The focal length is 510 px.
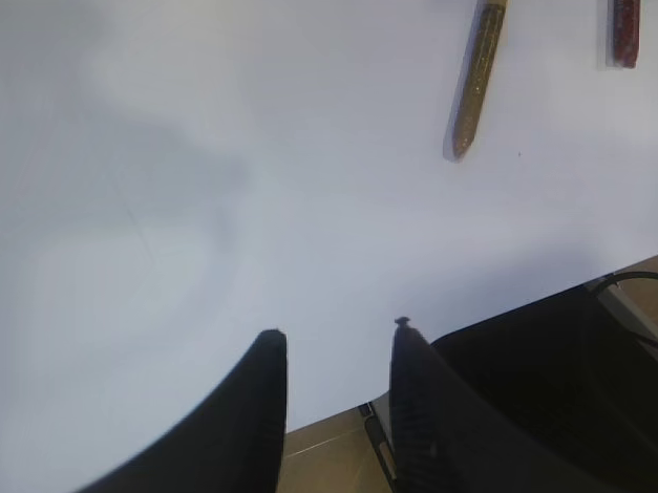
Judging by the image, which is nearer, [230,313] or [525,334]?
[230,313]

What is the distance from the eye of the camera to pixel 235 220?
0.340 metres

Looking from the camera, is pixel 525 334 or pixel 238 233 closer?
pixel 238 233

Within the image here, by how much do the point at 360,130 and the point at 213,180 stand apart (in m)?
0.101

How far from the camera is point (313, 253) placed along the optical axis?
344mm

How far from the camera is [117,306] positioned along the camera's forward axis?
34.5 cm

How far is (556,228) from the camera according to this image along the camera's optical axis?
0.347 m

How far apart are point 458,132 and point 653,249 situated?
0.158m

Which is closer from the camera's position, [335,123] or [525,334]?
[335,123]

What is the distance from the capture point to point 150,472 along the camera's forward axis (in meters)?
0.068

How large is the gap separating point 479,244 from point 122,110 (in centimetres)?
24.8

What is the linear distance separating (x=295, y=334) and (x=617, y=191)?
235 millimetres

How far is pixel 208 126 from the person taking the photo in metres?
0.331

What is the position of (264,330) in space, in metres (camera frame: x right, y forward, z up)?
(-0.043, 0.349, -0.057)

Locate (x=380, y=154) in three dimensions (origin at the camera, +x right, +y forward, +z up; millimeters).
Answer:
(34, 337, 60)

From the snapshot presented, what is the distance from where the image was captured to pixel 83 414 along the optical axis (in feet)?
1.165

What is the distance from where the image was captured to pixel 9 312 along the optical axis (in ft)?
1.129

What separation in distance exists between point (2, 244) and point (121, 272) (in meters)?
0.077

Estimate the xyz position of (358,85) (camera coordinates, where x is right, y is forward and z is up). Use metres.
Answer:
(0.019, 0.330, 0.104)

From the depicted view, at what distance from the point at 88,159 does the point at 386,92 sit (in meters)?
0.196

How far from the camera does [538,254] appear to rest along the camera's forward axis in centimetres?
35.0
